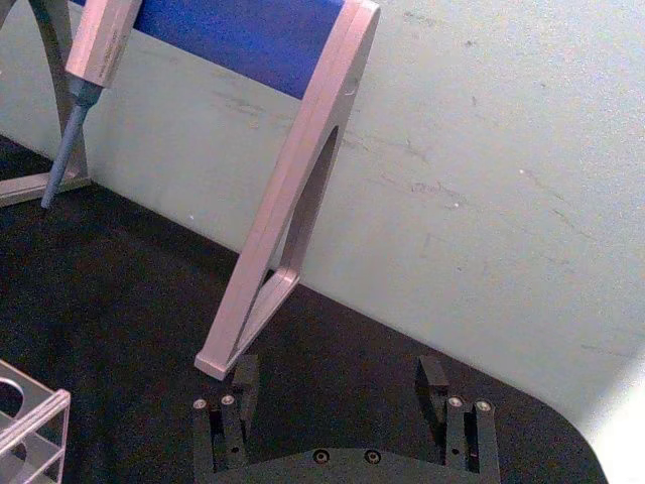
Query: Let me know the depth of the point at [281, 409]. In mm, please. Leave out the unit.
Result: 298
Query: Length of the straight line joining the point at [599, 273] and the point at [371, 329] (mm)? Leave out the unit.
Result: 225
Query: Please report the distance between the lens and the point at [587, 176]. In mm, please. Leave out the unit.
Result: 348
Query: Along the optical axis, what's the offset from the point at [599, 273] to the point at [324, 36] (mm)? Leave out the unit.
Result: -118
